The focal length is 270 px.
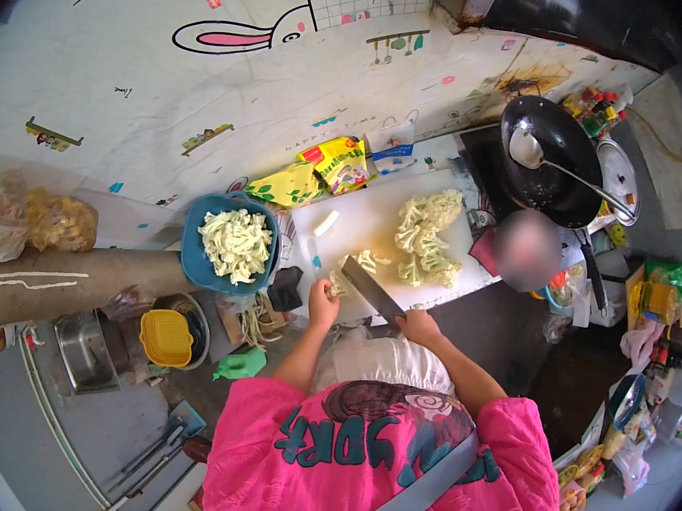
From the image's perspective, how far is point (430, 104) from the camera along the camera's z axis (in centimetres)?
49.0

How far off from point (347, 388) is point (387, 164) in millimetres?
545

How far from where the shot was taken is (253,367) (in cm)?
116.4

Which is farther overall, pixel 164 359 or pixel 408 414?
pixel 164 359

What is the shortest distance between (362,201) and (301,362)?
0.41 m

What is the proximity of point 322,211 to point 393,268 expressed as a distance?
0.745 feet

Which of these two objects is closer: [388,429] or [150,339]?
[388,429]

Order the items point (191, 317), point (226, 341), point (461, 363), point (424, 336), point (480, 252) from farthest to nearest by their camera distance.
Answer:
point (226, 341) > point (191, 317) > point (480, 252) > point (424, 336) > point (461, 363)

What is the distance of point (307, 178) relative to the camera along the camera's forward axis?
55.2 centimetres

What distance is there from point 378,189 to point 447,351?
423mm

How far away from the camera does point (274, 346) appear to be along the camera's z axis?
1252mm

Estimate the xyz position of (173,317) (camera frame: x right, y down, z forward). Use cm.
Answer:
(-62.9, 22.8, 85.2)

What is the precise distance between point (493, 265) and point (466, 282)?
0.09 meters

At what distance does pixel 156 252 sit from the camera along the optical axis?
18.34 inches

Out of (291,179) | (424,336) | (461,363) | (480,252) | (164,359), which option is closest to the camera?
(461,363)

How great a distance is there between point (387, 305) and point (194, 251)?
0.50 metres

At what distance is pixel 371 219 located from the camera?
2.192ft

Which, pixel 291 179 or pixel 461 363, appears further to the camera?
pixel 291 179

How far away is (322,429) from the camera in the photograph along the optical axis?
0.828 feet

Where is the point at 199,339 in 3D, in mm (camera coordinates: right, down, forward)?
(-599, 351, 981)

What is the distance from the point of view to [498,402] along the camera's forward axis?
0.998ft

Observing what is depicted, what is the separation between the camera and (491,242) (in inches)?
25.52

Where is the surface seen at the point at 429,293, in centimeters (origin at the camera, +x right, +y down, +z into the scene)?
(23.0, 9.8, 66.4)
